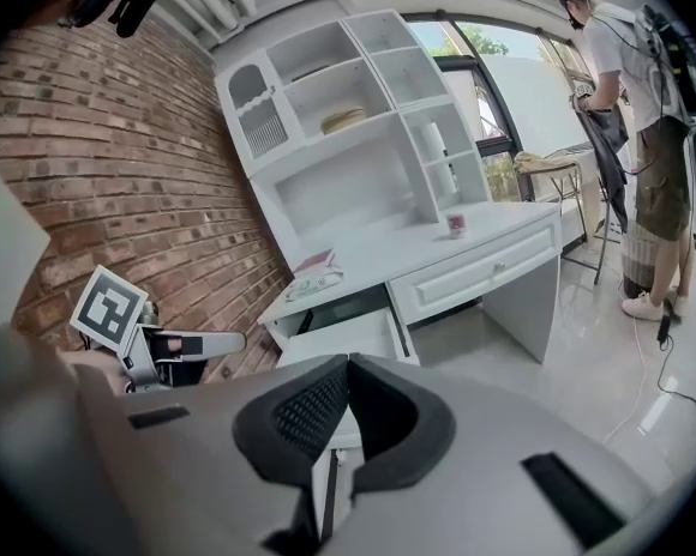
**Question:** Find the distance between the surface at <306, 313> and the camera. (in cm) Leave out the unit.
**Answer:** 79.7

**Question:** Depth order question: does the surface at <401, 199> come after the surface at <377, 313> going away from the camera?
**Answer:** Yes

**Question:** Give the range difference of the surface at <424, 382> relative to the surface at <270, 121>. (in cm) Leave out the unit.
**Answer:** -52.0

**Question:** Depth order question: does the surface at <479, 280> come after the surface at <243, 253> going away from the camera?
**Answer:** No

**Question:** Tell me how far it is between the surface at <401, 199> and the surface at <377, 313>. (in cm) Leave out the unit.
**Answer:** 75.4

